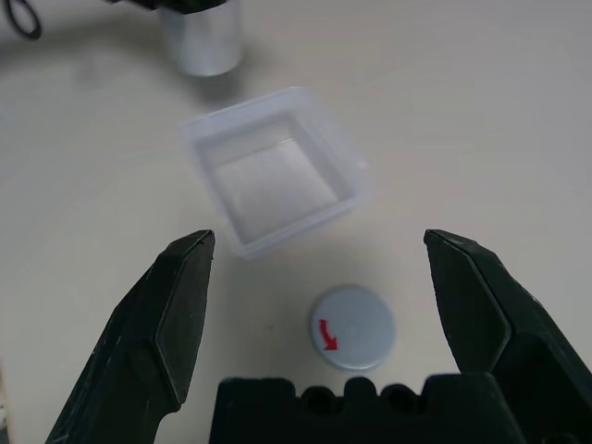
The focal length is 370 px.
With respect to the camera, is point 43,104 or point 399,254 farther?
point 43,104

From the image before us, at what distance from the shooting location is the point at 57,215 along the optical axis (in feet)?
0.868

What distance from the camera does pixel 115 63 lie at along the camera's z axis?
0.387 meters

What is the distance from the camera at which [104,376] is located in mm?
68

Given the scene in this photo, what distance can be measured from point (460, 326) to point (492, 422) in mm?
49

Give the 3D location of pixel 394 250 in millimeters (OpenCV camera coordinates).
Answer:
(71, 19, 246)

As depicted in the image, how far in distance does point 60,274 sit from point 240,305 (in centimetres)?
12.2

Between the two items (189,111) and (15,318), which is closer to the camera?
(15,318)

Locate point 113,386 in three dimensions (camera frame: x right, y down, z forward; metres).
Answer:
(-0.032, 0.030, 0.066)

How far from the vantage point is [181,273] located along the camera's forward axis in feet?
0.313

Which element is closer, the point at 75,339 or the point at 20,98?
the point at 75,339

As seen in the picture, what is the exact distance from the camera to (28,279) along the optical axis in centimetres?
23.4

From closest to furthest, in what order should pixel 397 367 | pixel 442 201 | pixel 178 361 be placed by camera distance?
pixel 178 361, pixel 397 367, pixel 442 201

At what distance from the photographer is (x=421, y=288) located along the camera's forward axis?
22.9cm

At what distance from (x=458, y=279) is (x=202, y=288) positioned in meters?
0.074

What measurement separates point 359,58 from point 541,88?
18.0 cm

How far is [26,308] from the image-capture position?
22.2cm

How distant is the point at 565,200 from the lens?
0.267 metres

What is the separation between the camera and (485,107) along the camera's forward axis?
0.333 m

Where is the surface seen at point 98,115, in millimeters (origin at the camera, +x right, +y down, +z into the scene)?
(-177, -99, 334)

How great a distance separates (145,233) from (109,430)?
20.6cm

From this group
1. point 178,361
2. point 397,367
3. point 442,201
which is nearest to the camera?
point 178,361

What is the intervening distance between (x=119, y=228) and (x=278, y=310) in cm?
13.0
